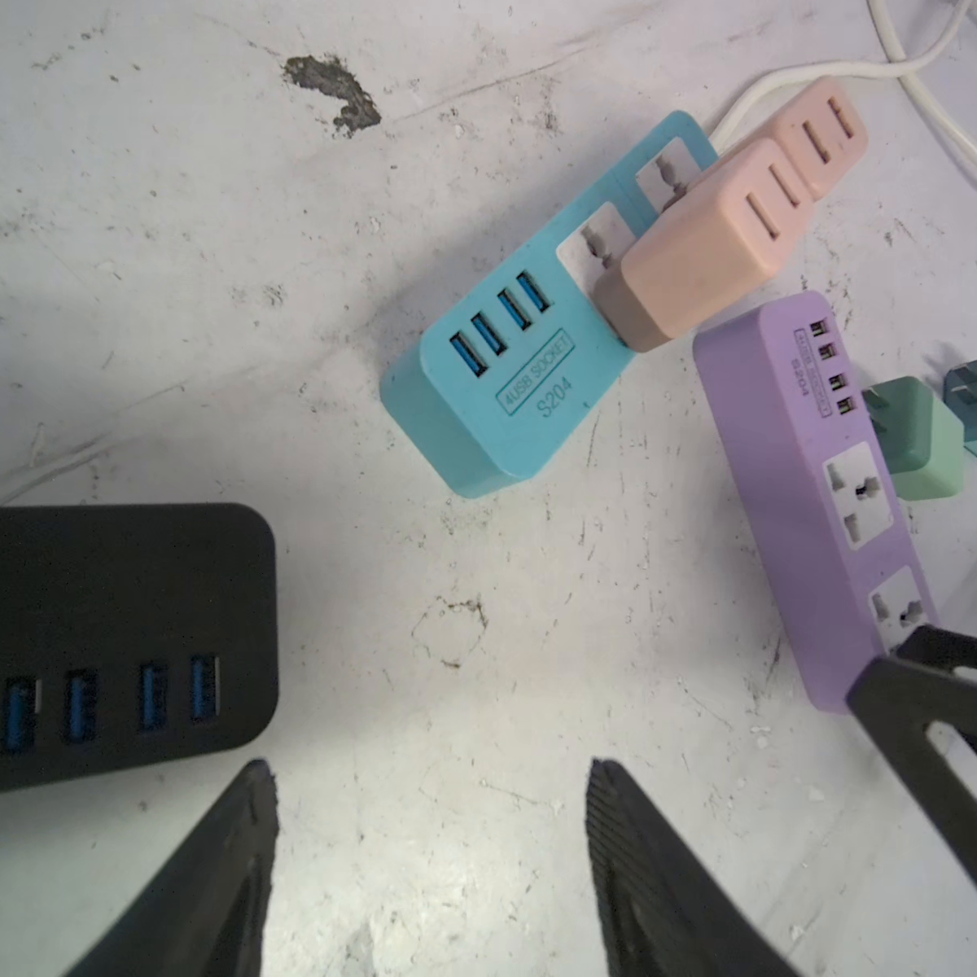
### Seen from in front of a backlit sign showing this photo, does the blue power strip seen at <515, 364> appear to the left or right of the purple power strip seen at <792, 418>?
Left

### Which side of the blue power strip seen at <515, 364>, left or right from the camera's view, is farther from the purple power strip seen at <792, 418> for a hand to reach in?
Left

